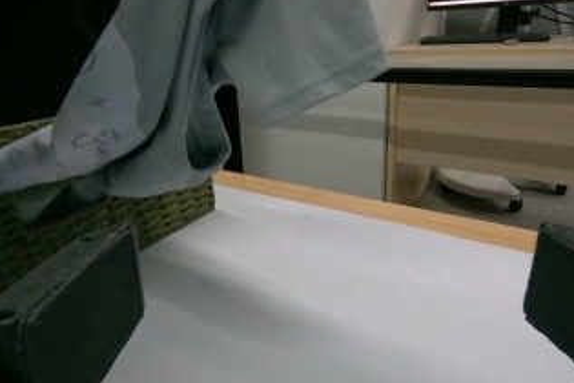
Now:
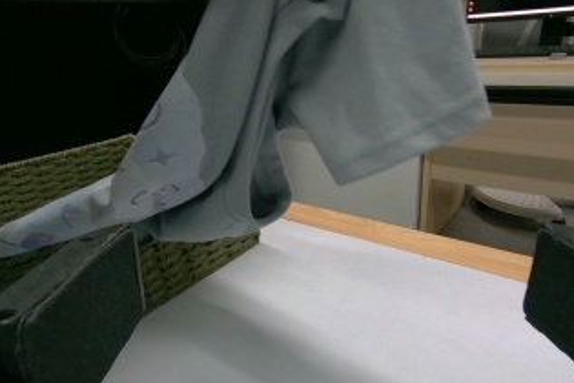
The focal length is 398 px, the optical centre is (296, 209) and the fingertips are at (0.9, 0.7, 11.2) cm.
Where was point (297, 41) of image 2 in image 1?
out of view
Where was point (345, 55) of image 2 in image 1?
[264, 13]
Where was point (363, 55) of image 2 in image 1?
[278, 13]
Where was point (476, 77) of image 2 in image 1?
[376, 32]
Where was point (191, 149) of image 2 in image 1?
[126, 96]
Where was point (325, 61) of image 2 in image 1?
[249, 19]
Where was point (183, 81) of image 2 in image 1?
[114, 30]
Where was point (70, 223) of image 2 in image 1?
[16, 166]
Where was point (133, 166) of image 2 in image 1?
[72, 109]
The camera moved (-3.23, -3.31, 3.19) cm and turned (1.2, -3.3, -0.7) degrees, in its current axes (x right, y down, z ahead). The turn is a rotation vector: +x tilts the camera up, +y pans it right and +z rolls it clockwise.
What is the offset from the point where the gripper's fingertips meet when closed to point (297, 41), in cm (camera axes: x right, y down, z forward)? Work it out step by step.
In image 1: out of view, so can't triangulate
Estimated depth: about 23.5 cm
Right of the camera = (x - centre x) * depth / focal length = (297 - 296) * 23.5 / 398 = 0.1 cm
Down from the camera = (y - centre y) * depth / focal length = (41 - 209) * 23.5 / 398 = -9.9 cm
From the fingertips = (right, down, depth) - fingertips = (0.1, -9.9, 23.5) - (0.9, 0.7, 11.2) = (-0.8, -10.6, 12.3) cm
Would closing now pinch that exact spot? no
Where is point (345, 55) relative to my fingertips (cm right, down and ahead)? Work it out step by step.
In image 1: (264, 13)
Lens distortion: small
Without the rotation = (264, 13) rotated by (-1.2, 3.3, 0.7) degrees = (290, 24)
Shift in x = 290 - 345 = -55 px
Pixels from centre = 290 - 296 = -6 px
Depth = (focal length * move right - pixels from centre * move ahead) / shift = (398 * (-3.23) - (-6) * 3.19) / (-55) = (-1285.54 - (-19.14)) / (-55) = -1266.4 / (-55) = 23.0 cm
Right of the camera = (x - centre x) * depth / focal length = (345 - 296) * 23.0 / 398 = 2.8 cm
Down from the camera = (y - centre y) * depth / focal length = (55 - 209) * 23.0 / 398 = -8.9 cm
From the fingertips = (right, down, depth) - fingertips = (2.8, -8.9, 23.0) - (0.9, 0.7, 11.2) = (1.9, -9.6, 11.8) cm
Would closing now pinch that exact spot? no
